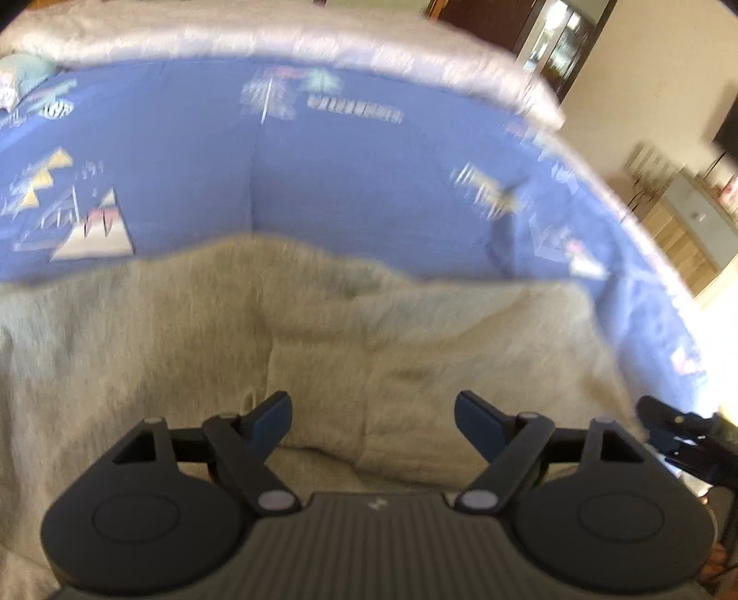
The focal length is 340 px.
Operator: Estimate how far the spot at pixel (x=318, y=67) lies from the spot at pixel (x=402, y=118) in the physical scene. In cm, please. Just the number.
Robot: 29.1
Operator: Report the point-to-point distance between the spot at pixel (x=279, y=331) and the spot at pixel (x=390, y=88). In cm, please. Just the number.
Robot: 67.8
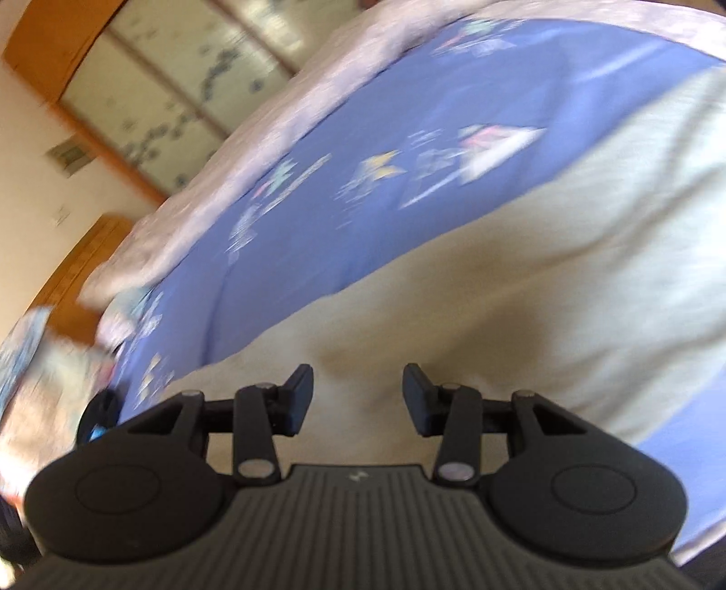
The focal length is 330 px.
Operator: Estimate how far the spot at pixel (x=452, y=432) lies from the spot at pixel (x=389, y=213) in the physical scene. In cm, please. Just the number.
Robot: 28.4
Operator: Report the point-to-point distance between the spot at pixel (x=340, y=237) and the spot at pixel (x=70, y=292). In cm, please. Just the number.
Robot: 155.0
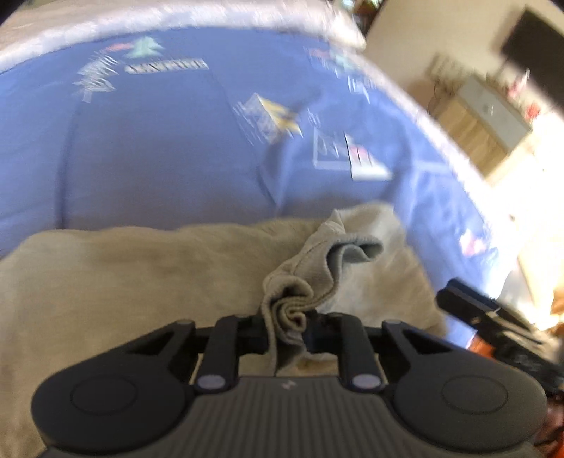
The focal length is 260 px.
Operator: Estimate how far the spot at pixel (x=357, y=163) lies from the spot at pixel (x=419, y=344) in the physical scene. In cm, please. Just the number.
Robot: 32.9
Operator: Report the point-to-point distance between the spot at pixel (x=317, y=166) and the spot at pixel (x=121, y=378). In cm, please. Just the number.
Robot: 32.4
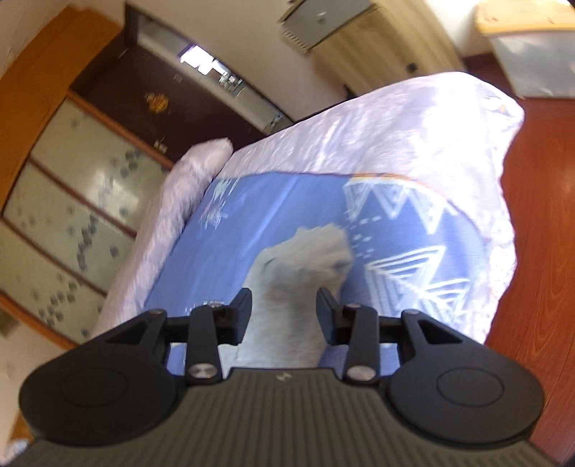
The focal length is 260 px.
Operator: Estimate how far the spot at pixel (x=470, y=374) lies from the spot at pixel (x=214, y=354) in the physical scene. In cm, please. Just the number.
Robot: 6.6
Operator: Report the point-to-point distance between the spot at pixel (x=118, y=290) and the spot at pixel (x=232, y=207). In cm, please. Just the number.
Robot: 104.6
